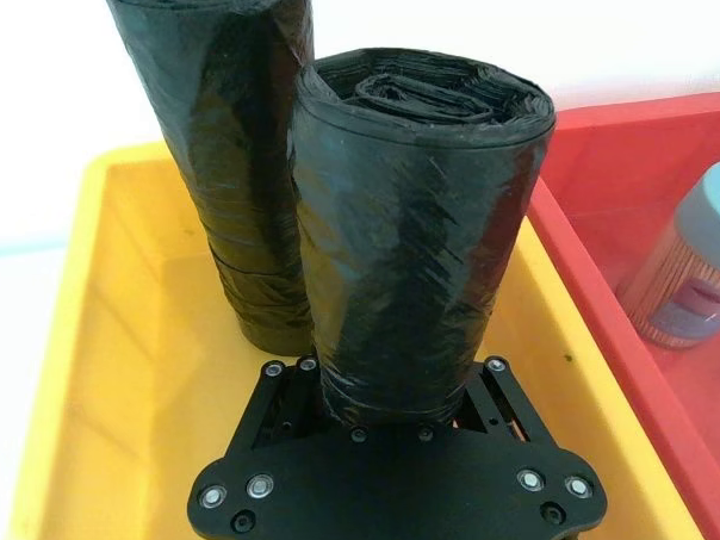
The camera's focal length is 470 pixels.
Is the camera closer to the spot at <491, 399> than to the garbage bag at <416, 217>?
Answer: no
What is the Euclidean distance between the spot at <491, 399> and the garbage bag at <416, 217>?
Answer: 80 mm
Looking at this photo, what's the depth of the spot at <675, 520>?
Answer: 124 mm
What's nearer the camera in this picture, the spot at <113, 469> or the spot at <422, 331>?
Answer: the spot at <422, 331>
Camera distance of the spot at <235, 235>?
Answer: 159 mm
Depth to the spot at <689, 283>, please.
Answer: 198 mm
What distance is the spot at <396, 292> from the camera at?
Answer: 95 mm
Determine the distance from the spot at <675, 520> to the spot at <113, 469>.
Answer: 178 mm
